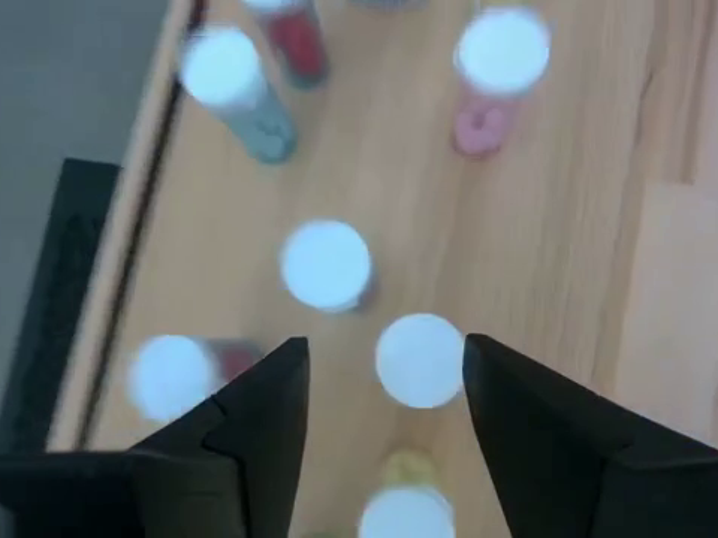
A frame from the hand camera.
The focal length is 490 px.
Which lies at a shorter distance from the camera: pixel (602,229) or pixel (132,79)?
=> Pretty sure it's pixel (602,229).
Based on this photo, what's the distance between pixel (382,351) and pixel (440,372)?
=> Around 1.7 centimeters, point to point.
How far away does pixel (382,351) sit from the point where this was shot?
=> Estimated at 13.6 centimeters.
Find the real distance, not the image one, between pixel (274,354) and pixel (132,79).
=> About 134.3 centimeters, straight-line.
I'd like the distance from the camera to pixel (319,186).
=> I'd say 21.0 centimeters.
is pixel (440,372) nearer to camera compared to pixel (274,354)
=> No.
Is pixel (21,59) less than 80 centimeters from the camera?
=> No.
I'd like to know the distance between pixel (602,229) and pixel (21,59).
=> The distance is about 155.3 centimeters.
